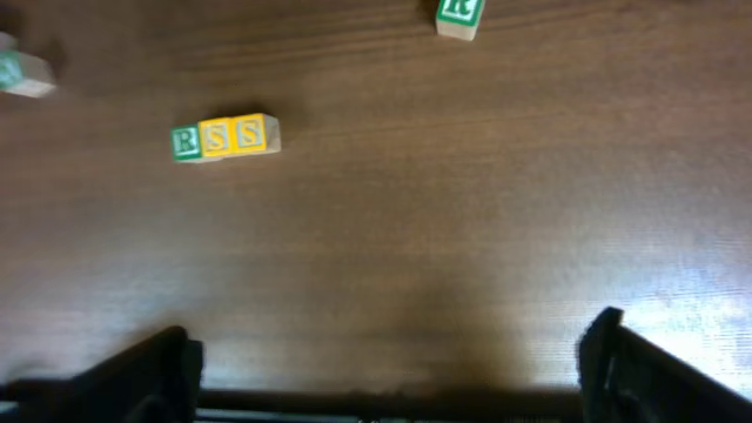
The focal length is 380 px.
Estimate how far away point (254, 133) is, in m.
0.322
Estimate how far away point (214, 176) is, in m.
0.367
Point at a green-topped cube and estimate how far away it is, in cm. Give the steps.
Position in the image: (455, 19)
Endpoints: (437, 20), (478, 20)
Apparent span = 478 - 437 = 41 px
True span: about 3.0 cm
Distance = focal length * true span / apparent span = 380 * 3.0 / 41 = 27.8 cm
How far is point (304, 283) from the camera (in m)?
0.359
